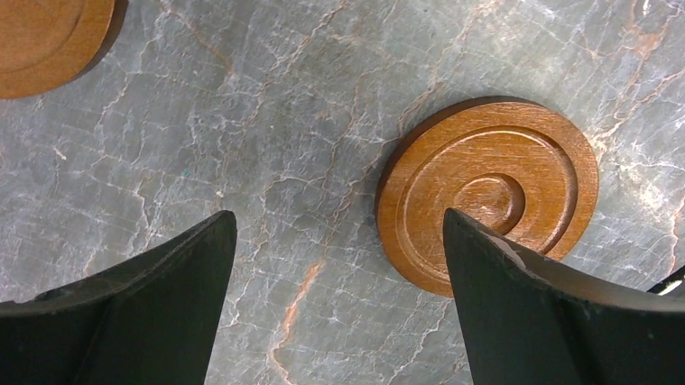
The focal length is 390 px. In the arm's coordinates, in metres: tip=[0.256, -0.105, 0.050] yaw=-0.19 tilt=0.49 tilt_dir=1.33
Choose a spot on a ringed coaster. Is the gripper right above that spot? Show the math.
Ringed coaster: at (495, 160)
Spot straight below the gripper: (335, 175)
Gap right in the picture ~ 0.073 m
Gap up in the picture ~ 0.010 m
Picture right, in the arm's axes = (cos(yaw), sin(yaw)) = (cos(-0.19), sin(-0.19)) = (0.982, -0.189)
Picture up, in the arm's axes = (-sin(yaw), cos(yaw)) = (0.189, 0.982)
Move = gap right * picture right + gap up * picture up = 0.073 * (0.982, -0.189) + 0.010 * (0.189, 0.982) = (0.074, -0.004) m
Target = tip + move = (0.256, -0.105) + (0.074, -0.004) = (0.330, -0.109) m
Distance to move = sqrt(0.074**2 + (-0.004)**2) = 0.074 m
Lined up (within 0.02 m)? 0.074 >= 0.02, so no
